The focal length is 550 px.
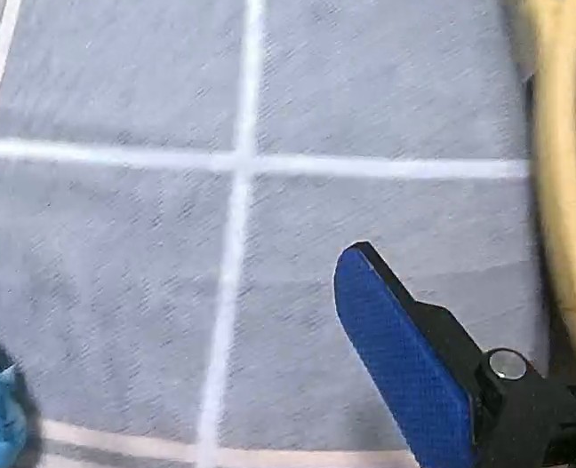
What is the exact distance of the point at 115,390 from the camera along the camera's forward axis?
20.4 centimetres

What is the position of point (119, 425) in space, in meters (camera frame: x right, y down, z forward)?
(-0.060, 0.078, 0.202)

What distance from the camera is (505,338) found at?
218 millimetres

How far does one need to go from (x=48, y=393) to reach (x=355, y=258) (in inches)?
5.87

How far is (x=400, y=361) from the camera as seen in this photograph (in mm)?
96

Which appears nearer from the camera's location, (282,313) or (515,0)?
(282,313)

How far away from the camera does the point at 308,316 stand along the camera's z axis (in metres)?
0.215

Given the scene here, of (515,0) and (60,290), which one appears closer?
(60,290)

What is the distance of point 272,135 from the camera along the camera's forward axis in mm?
223

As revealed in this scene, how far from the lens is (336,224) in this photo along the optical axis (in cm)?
22.0

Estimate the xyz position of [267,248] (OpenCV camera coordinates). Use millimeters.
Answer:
(-8, 6, 217)

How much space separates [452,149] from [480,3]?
0.078 m

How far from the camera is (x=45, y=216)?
0.210 metres

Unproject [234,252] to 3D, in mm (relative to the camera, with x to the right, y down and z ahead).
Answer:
(-21, 7, 216)

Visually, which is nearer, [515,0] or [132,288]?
[132,288]

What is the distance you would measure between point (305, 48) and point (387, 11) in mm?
45

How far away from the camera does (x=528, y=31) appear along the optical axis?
23.1 cm

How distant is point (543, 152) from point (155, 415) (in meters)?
0.182

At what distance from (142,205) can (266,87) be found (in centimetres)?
7.2

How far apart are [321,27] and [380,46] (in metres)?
0.028

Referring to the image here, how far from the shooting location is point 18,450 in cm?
18.3
